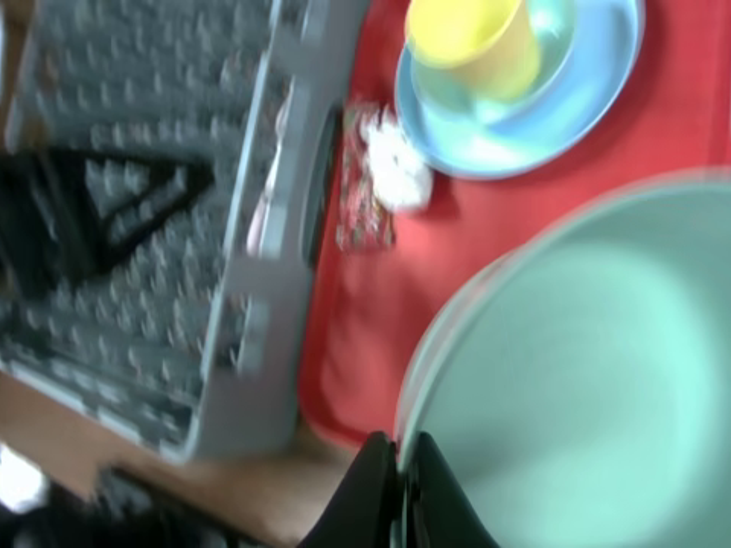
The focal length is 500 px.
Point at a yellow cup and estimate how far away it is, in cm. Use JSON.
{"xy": [472, 40], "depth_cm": 30.8}
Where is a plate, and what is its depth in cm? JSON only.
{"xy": [472, 151], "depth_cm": 37.8}
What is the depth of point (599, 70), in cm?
32.9
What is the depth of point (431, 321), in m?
0.38
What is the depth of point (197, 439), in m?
0.37
